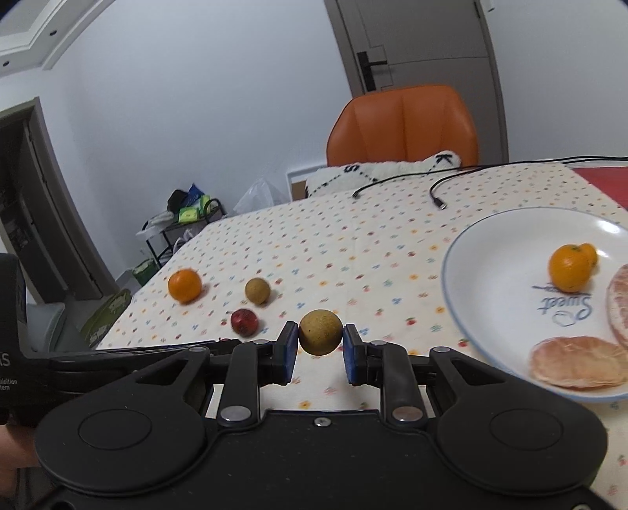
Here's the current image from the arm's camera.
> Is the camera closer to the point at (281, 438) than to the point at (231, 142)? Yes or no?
Yes.
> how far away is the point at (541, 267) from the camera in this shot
20 cm, roughly.
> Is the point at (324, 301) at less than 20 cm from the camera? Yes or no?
No.
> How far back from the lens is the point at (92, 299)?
I'd estimate 232 cm.
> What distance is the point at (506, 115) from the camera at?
Approximately 129 cm.
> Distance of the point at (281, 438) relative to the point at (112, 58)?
I get 251 cm.
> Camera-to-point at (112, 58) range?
It's about 133 cm away.
